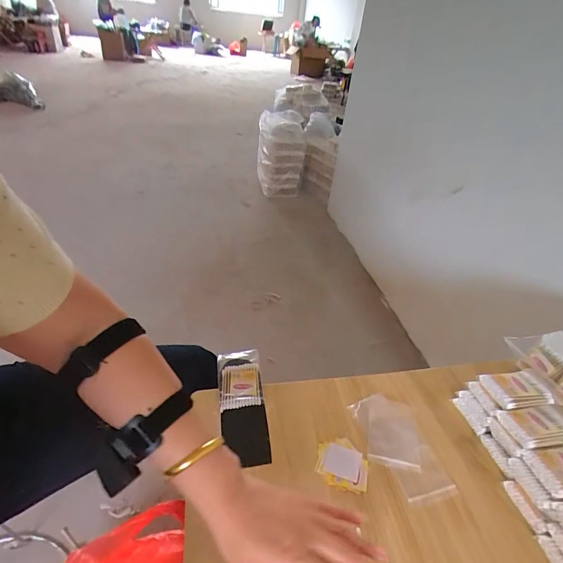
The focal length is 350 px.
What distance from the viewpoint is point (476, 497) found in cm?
43.3

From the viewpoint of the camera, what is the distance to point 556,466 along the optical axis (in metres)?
0.40

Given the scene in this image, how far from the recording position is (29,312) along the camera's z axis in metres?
0.26

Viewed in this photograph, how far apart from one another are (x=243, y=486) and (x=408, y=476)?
224mm

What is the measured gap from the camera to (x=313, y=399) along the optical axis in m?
0.52

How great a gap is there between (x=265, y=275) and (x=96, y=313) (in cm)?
144.7

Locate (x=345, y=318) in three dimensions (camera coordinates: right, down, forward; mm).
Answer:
(253, 145, 1381)

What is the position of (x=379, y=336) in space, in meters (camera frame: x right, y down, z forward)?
(0.367, 0.204, 1.310)

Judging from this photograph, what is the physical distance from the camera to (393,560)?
1.233ft

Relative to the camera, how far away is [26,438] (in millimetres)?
464

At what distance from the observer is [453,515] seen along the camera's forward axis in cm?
41.3

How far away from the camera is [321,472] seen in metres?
0.44

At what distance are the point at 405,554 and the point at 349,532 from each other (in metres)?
0.10

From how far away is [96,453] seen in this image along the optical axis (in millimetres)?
498

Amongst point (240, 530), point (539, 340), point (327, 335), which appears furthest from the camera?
point (327, 335)

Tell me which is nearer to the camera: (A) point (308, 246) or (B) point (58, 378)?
(B) point (58, 378)

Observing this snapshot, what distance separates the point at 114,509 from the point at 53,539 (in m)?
0.13

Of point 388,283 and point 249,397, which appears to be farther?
point 388,283

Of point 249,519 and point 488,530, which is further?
point 488,530

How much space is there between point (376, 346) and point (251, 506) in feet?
3.33

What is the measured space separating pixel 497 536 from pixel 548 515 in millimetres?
61

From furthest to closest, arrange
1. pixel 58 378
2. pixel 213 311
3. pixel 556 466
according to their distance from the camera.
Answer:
pixel 213 311
pixel 58 378
pixel 556 466

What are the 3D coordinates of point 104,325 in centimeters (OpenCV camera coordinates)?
(-16.8, 4.1, 33.2)
